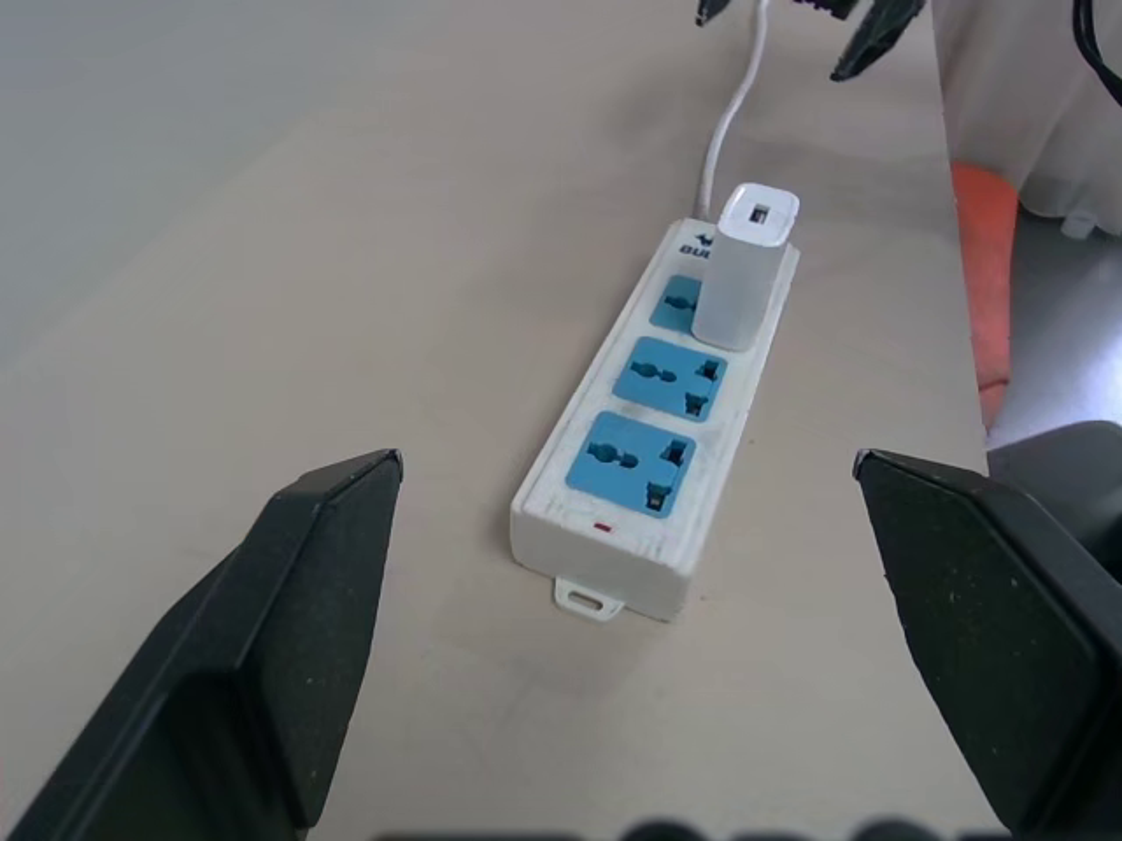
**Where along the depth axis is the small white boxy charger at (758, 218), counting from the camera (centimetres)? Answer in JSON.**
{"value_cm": 23.1}

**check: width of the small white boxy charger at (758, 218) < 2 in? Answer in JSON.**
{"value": true}

